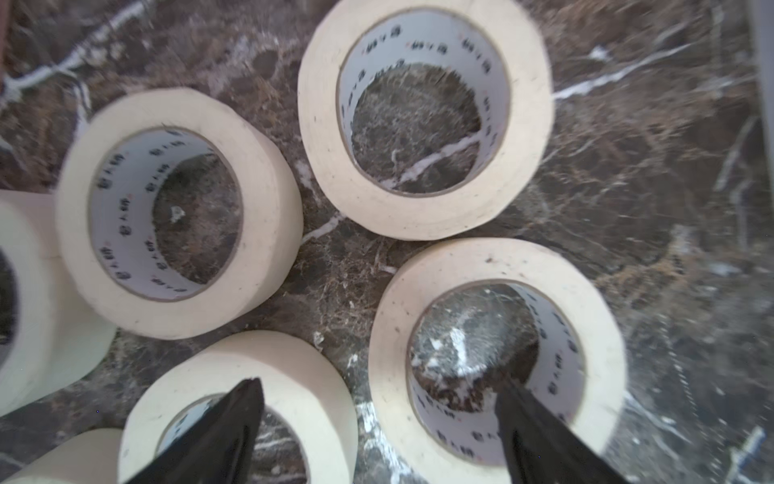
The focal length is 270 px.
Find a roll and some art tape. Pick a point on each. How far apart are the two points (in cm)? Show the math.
Roll: pixel (157, 128), depth: about 13.0 cm
Art tape: pixel (479, 37), depth: about 12.4 cm
Gap across the image: about 15.7 cm
Depth gap = 13.0 - 12.4 = 0.6 cm
Total distance = sqrt(gap across the image^2 + depth gap^2) = sqrt(15.7^2 + 0.6^2) = 15.7 cm
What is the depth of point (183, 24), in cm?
16.3
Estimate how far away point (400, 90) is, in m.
0.16
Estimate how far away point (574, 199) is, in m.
0.15
